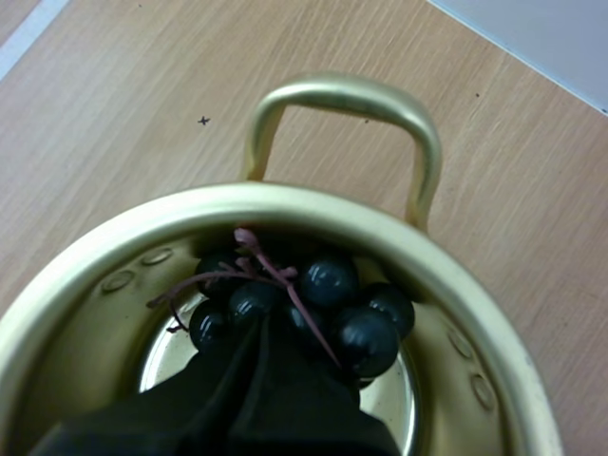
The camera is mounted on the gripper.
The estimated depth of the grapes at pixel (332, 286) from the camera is 10.8 cm.
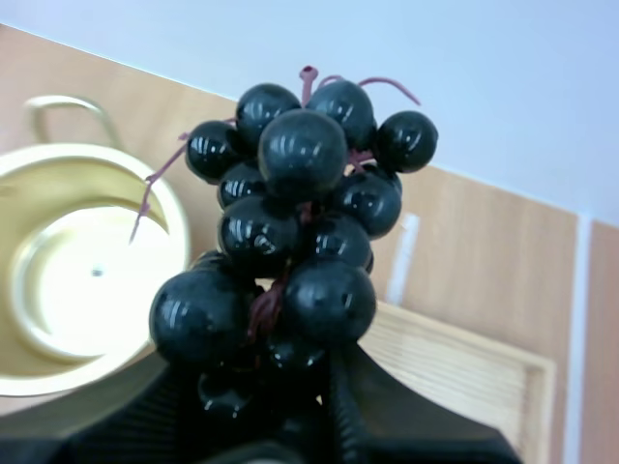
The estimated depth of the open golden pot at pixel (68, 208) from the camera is 30.5 cm.
